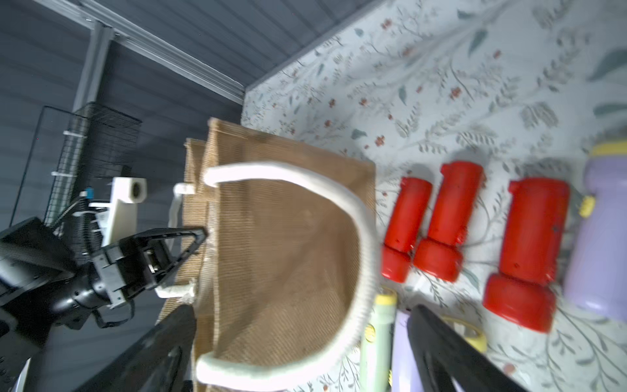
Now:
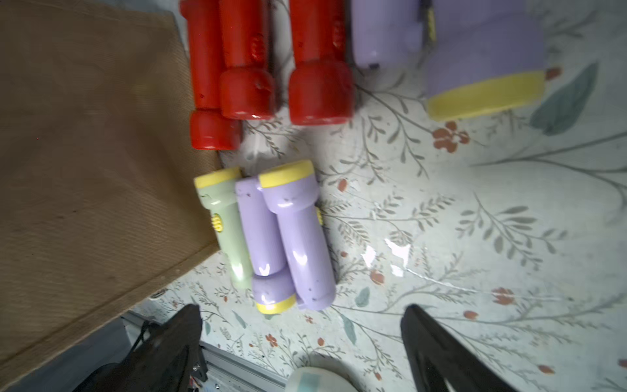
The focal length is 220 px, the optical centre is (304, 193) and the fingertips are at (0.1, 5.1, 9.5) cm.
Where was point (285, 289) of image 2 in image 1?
out of view
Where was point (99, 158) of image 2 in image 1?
[324, 261]
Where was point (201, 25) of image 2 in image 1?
[411, 196]
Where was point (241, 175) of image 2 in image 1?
[397, 302]
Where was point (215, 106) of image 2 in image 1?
[402, 251]
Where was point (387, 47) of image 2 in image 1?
[612, 311]
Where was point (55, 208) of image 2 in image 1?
[305, 293]
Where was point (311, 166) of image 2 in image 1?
[485, 341]
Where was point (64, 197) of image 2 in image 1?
[307, 286]
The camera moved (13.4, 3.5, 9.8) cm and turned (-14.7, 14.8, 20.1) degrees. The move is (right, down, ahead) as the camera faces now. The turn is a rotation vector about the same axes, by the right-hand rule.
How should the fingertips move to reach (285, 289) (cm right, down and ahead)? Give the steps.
Same point in image 1: out of view, so can't triangulate
Depth by eye: about 20.4 cm
Right of the camera: about -1.8 cm
Down from the camera: about 8.4 cm
From the fingertips = (right, down, depth) - fingertips = (-1.8, 8.4, 20.4) - (0.1, 5.1, 9.5) = (-1.9, 3.3, 10.9) cm
Would the fingertips close on that exact spot? no
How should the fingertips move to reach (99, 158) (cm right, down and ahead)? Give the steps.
Same point in image 1: (324, 261)
Lens distortion: small
With the camera's turn undone = (324, 261) rotated by (14.7, -14.8, -20.1) degrees = (280, 203)
Shift in x = 280 - 99 = 181 px
Pixels from centre = 280 - 304 = -24 px
Depth = (focal length * move right - pixels from centre * move ahead) / shift = (220 * 13.4 - (-24) * 9.8) / 181 = (2948 - (-235.2)) / 181 = 3183.2 / 181 = 17.6 cm
Right of the camera: about -16.5 cm
Down from the camera: about -2.6 cm
From the fingertips = (right, down, depth) - fingertips = (-16.5, -2.6, 17.6) - (0.1, 5.1, 9.5) = (-16.6, -7.7, 8.1) cm
Would the fingertips close on that exact spot? no
